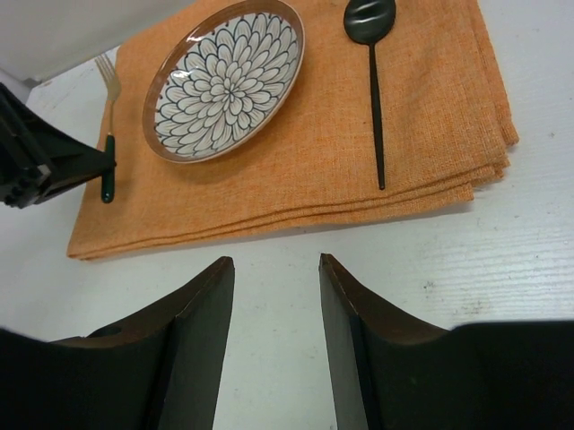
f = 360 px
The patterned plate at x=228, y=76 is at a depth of 40.4 cm.
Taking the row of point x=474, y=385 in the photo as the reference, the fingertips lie above it.
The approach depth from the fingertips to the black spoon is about 26.8 cm.
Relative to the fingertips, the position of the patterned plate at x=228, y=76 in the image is higher.
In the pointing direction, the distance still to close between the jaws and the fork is 23.4 cm.
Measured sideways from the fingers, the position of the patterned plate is 6.2 cm to the left.
